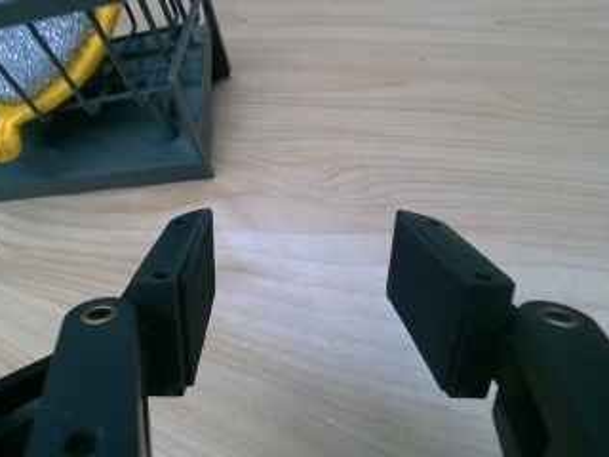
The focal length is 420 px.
* **the yellow-rimmed silver disc observed depth (centimetres):** 17.9
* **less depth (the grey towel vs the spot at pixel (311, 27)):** not in this picture
* **the spot at pixel (316, 261) depth value (centimetres):** 18.0
